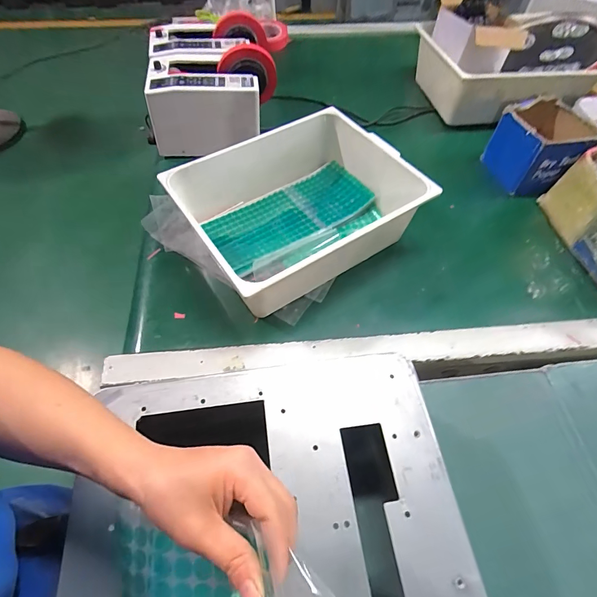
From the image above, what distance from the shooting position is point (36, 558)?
12.65 inches

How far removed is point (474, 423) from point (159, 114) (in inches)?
30.64

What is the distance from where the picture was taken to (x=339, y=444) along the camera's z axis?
36.3 cm

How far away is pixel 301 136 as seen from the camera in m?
0.683

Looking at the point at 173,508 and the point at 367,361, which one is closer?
the point at 173,508

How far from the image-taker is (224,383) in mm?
389

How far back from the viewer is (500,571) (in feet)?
1.415

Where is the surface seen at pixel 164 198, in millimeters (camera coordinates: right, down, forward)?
(-251, -187, 685)

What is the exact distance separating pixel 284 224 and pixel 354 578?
519 mm

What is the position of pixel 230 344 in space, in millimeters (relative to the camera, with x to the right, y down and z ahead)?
(-103, 68, 553)

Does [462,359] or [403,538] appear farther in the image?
[462,359]

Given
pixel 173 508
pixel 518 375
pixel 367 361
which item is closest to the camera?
pixel 173 508

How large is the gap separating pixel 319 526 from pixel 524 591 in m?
0.284

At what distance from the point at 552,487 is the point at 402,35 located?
108.7cm

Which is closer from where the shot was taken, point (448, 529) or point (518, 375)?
point (448, 529)

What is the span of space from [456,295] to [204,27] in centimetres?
78.5

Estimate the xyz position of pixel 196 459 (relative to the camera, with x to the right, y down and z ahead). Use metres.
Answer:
(-0.064, 0.100, 0.229)

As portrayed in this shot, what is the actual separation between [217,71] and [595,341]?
0.793 meters

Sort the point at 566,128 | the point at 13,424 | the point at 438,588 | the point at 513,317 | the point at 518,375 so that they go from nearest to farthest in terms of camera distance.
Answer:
the point at 13,424 → the point at 438,588 → the point at 518,375 → the point at 513,317 → the point at 566,128

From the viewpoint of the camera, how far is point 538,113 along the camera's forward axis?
752mm

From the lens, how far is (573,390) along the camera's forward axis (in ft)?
1.744

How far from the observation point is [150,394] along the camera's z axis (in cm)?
38.2

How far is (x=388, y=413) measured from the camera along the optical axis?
38.0 cm
